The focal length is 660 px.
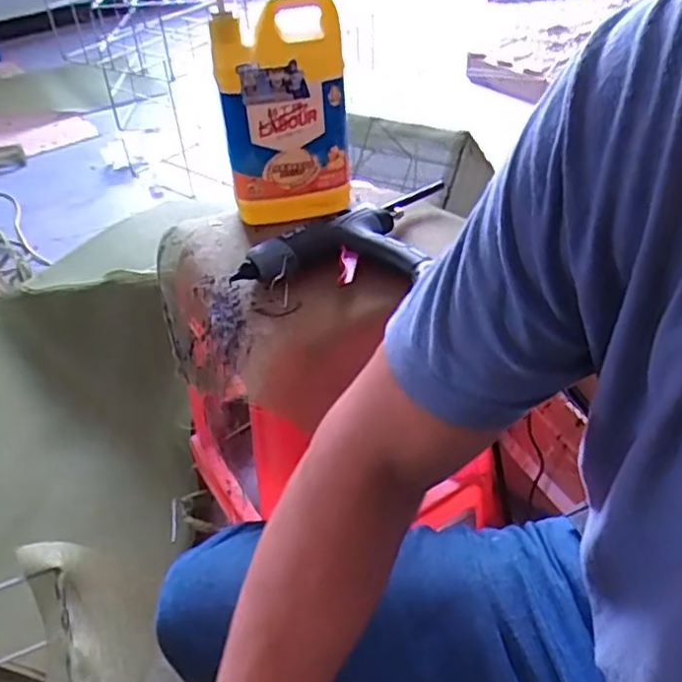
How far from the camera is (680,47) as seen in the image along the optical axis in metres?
0.244

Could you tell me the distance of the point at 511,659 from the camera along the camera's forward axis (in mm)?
476

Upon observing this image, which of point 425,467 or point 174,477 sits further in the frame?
point 174,477

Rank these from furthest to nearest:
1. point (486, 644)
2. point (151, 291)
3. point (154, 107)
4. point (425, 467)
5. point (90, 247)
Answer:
point (154, 107) → point (90, 247) → point (151, 291) → point (486, 644) → point (425, 467)

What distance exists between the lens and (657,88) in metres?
0.249

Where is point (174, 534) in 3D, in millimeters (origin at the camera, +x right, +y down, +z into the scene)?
(-252, 294, 1007)

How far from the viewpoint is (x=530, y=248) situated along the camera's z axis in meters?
0.311

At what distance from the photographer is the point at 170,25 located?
5.591 feet

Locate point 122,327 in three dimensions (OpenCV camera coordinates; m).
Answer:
(-0.387, -0.024, 1.170)

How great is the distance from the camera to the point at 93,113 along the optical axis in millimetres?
2509

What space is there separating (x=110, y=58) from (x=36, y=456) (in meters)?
1.191

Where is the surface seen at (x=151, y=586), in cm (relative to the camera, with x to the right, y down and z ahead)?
(-19.6, 25.4, 68.5)

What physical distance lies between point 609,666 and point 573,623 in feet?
0.249

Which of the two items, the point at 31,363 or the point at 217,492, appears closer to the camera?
the point at 217,492

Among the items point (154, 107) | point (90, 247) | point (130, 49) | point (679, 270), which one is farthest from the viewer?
point (154, 107)

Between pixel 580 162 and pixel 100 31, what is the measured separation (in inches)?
76.91

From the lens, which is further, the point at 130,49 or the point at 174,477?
the point at 130,49

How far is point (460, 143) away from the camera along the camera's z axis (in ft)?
4.227

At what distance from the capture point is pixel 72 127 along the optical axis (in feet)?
7.852

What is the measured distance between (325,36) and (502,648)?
0.614 m

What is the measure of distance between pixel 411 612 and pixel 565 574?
120 millimetres

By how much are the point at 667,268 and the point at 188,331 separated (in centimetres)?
57.8

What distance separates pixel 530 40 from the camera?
7.626 ft
